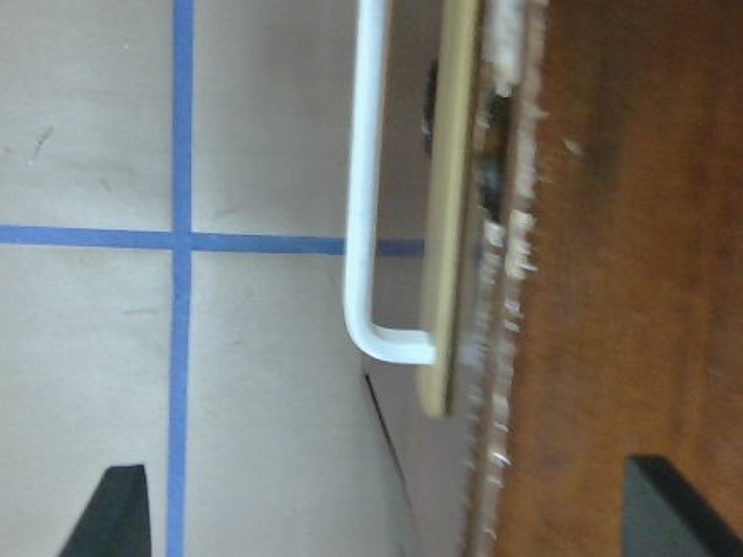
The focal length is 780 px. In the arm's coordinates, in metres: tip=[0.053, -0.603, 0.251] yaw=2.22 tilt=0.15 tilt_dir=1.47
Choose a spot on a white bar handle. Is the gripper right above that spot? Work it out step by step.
White bar handle: pixel (361, 130)
Spot straight below the gripper: (290, 202)
Gap right in the picture ≈ 0.016 m
Gap up in the picture ≈ 0.056 m
Picture right, in the arm's axes = (cos(yaw), sin(yaw)) = (cos(2.22), sin(2.22)) = (-0.605, 0.797)
Picture up, in the arm's axes = (-sin(yaw), cos(yaw)) = (-0.797, -0.605)
Move = gap right * picture right + gap up * picture up = 0.016 * (-0.605, 0.797) + 0.056 * (-0.797, -0.605) = (-0.054, -0.021) m
New position = tip + move = (0.053, -0.603) + (-0.054, -0.021) = (-0.001, -0.624) m
Length of the move = sqrt((-0.054)^2 + (-0.021)^2) = 0.058 m
Lined up (within 0.02 m)? 0.058 >= 0.02, so no
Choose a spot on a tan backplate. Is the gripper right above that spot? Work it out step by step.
Tan backplate: pixel (453, 130)
Spot straight below the gripper: (290, 202)
Gap right in the picture ≈ 0.038 m
Gap up in the picture ≈ 0.059 m
Picture right, in the arm's axes = (cos(yaw), sin(yaw)) = (cos(2.22), sin(2.22)) = (-0.605, 0.797)
Picture up, in the arm's axes = (-sin(yaw), cos(yaw)) = (-0.797, -0.605)
Move = gap right * picture right + gap up * picture up = 0.038 * (-0.605, 0.797) + 0.059 * (-0.797, -0.605) = (-0.070, -0.005) m
New position = tip + move = (0.053, -0.603) + (-0.070, -0.005) = (-0.017, -0.608) m
Length of the move = sqrt((-0.070)^2 + (-0.005)^2) = 0.070 m
Lined up (within 0.02 m)? 0.070 >= 0.02, so no
